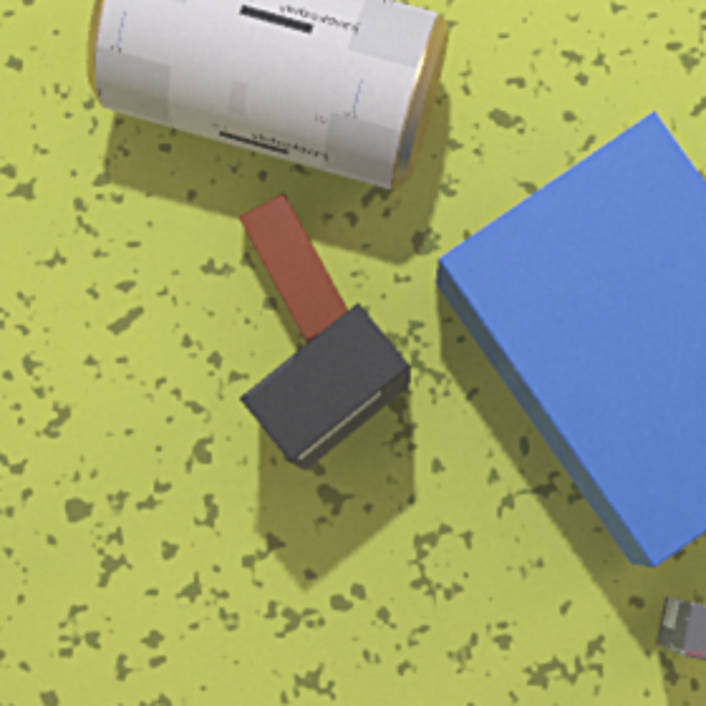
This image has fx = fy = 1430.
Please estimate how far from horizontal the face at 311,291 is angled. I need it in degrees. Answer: Approximately 0°.
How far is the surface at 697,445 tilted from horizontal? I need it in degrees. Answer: Approximately 0°.
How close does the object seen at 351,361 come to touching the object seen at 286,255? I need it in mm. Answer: Approximately 4 millimeters.
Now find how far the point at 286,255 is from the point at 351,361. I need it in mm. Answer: Approximately 75 millimeters.
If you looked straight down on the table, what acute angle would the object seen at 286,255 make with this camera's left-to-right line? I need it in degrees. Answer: Approximately 62°.
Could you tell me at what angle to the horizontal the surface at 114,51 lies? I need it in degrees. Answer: Approximately 36°.
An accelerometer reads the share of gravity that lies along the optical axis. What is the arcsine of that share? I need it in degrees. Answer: Approximately 83°.
